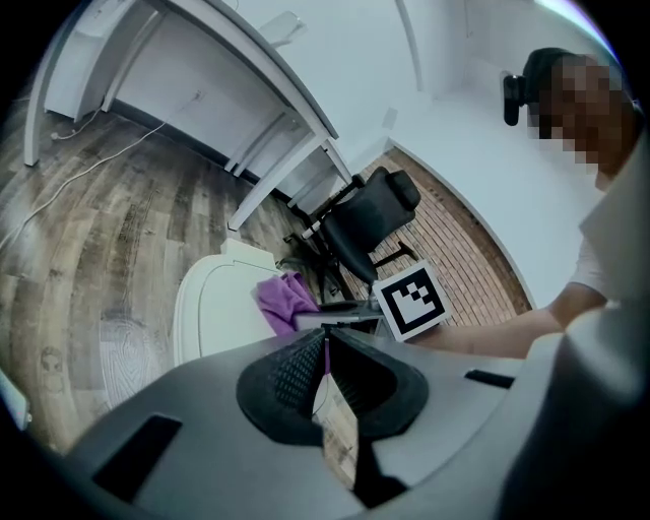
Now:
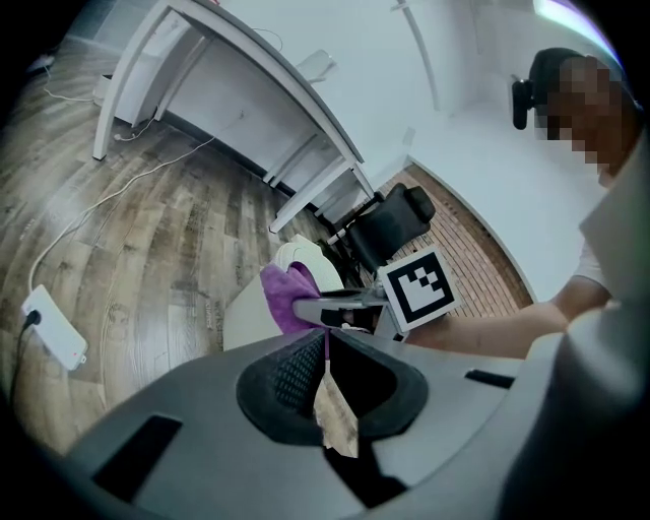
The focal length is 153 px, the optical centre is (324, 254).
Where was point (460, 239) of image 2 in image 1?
[447, 227]
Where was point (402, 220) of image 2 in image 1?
[384, 209]
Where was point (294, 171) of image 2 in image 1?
[260, 156]
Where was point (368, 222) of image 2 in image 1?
[345, 212]
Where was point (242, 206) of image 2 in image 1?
[193, 201]
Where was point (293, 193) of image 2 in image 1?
[257, 180]
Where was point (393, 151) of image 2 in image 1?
[373, 134]
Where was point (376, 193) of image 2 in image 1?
[354, 177]
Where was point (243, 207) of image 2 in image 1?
[194, 202]
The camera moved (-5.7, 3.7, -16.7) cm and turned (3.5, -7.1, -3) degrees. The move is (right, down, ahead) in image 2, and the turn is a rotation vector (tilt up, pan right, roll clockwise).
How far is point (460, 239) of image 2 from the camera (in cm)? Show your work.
Same point in image 1: (447, 227)
Lens distortion: too large to triangulate
Depth by eye: about 116.0 cm
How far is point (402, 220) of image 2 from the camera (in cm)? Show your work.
Same point in image 1: (384, 209)
Lens distortion: small
Without the rotation = (384, 209) rotated by (-3.5, 7.1, 3) degrees = (408, 220)
Disparity in x = 408 - 402 = 6 px, too small to triangulate
Depth by eye: about 126.2 cm
